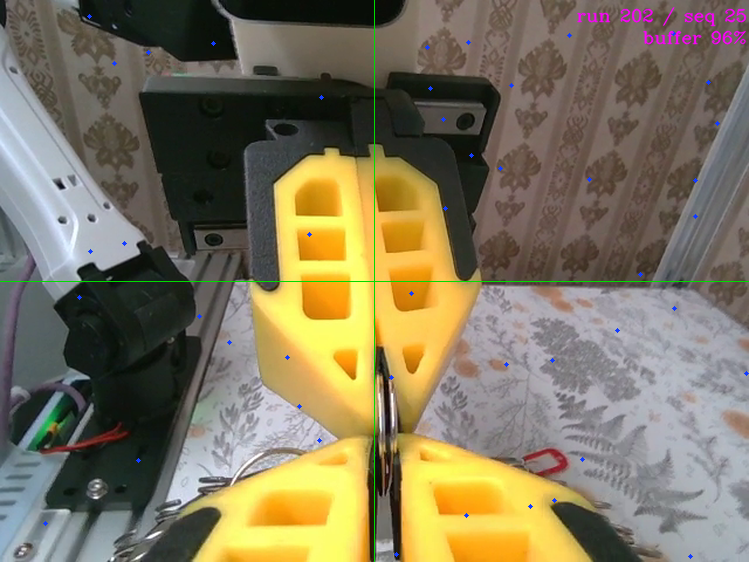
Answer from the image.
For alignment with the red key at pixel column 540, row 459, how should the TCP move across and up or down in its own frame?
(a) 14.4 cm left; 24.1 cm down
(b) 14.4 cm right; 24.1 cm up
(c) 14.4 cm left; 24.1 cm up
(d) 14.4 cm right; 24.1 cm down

(d) 14.4 cm right; 24.1 cm down

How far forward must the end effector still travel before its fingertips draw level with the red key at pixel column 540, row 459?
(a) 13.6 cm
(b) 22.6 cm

(b) 22.6 cm

